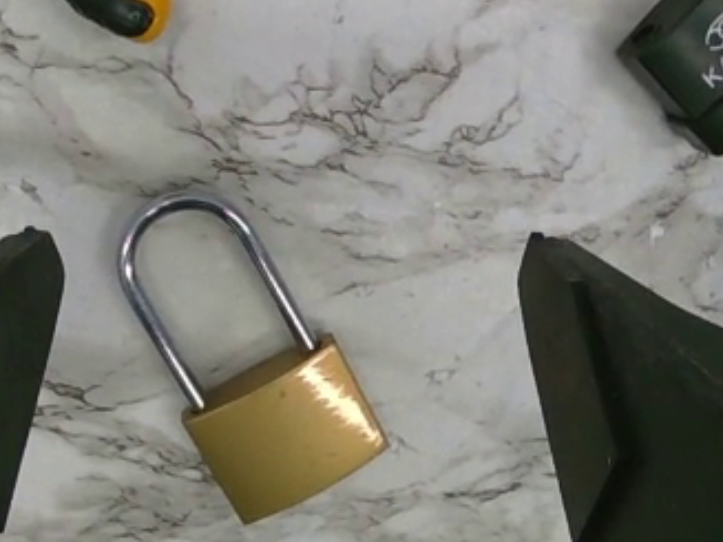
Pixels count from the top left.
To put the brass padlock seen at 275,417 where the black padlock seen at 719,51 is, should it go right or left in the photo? Right
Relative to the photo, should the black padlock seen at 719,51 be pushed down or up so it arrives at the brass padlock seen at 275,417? Down
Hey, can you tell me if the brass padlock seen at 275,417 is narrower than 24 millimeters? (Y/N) N
